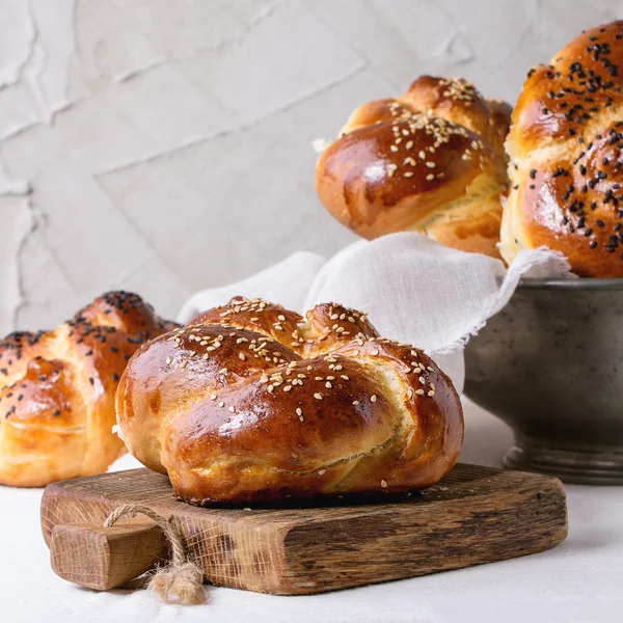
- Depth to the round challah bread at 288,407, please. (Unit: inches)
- About 21.7 in.
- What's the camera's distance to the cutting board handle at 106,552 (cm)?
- It's about 52.8 cm away.
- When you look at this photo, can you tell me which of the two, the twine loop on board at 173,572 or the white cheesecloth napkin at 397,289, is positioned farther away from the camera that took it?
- The white cheesecloth napkin sits farther back.
